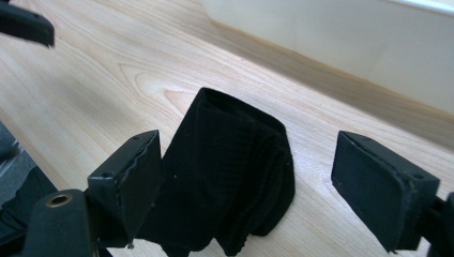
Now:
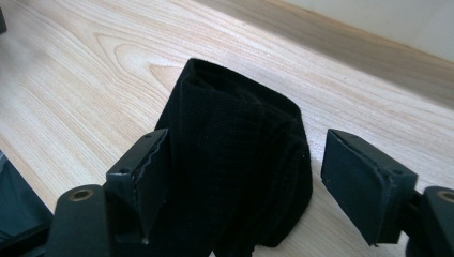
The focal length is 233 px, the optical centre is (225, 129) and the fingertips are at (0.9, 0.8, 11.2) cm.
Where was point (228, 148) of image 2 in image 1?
[229, 153]
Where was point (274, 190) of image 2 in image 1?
[264, 188]
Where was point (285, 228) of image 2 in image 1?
[272, 221]
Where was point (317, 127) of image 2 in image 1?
[299, 142]
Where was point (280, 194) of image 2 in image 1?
[268, 192]
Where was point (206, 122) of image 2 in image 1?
[213, 134]
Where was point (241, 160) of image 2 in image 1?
[239, 163]
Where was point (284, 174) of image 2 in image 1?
[271, 174]
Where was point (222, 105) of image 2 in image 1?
[225, 122]
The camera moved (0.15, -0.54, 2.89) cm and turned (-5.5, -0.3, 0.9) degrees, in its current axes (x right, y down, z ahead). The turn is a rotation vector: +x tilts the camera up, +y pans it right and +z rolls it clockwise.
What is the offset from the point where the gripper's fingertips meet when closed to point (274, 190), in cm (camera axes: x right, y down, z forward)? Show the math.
In image 1: (264, 188)
Lens distortion: small
Corrected for the turn = (264, 188) rotated by (5.5, 0.3, -0.9) degrees = (265, 164)
Parallax in y = 164 - 190 = -26 px
Pixels from centre = 164 - 129 = 35 px
Depth = (focal length * move down - pixels from centre * move ahead) / parallax = (233 * (-0.54) - 35 * 2.89) / (-26) = (-125.82 - 101.15) / (-26) = -226.97 / (-26) = 8.7 cm
Right of the camera = (x - centre x) * depth / focal length = (274 - 225) * 8.7 / 233 = 1.8 cm
Down from the camera = (y - centre y) * depth / focal length = (190 - 129) * 8.7 / 233 = 2.3 cm
From the fingertips = (right, down, depth) - fingertips = (1.8, 2.3, 8.7) - (0.9, 0.8, 11.2) = (0.9, 1.5, -2.5) cm
Between the fingers? maybe
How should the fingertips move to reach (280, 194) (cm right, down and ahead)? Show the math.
In image 1: (268, 192)
Lens distortion: small
Corrected for the turn = (268, 192) rotated by (5.5, 0.3, -0.9) degrees = (269, 168)
Parallax in y = 168 - 194 = -26 px
Pixels from centre = 168 - 129 = 39 px
Depth = (focal length * move down - pixels from centre * move ahead) / parallax = (233 * (-0.54) - 39 * 2.89) / (-26) = (-125.82 - 112.71) / (-26) = -238.53 / (-26) = 9.2 cm
Right of the camera = (x - centre x) * depth / focal length = (280 - 225) * 9.2 / 233 = 2.2 cm
Down from the camera = (y - centre y) * depth / focal length = (194 - 129) * 9.2 / 233 = 2.6 cm
From the fingertips = (right, down, depth) - fingertips = (2.2, 2.6, 9.2) - (0.9, 0.8, 11.2) = (1.3, 1.8, -2.0) cm
Between the fingers? maybe
